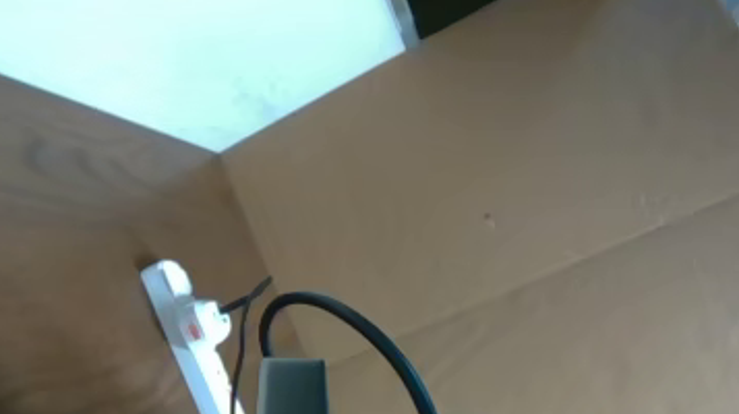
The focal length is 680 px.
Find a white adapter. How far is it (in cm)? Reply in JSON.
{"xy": [197, 323], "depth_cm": 70.5}
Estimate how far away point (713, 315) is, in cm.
93.5
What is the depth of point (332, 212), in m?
1.112
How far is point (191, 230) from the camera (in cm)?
92.9
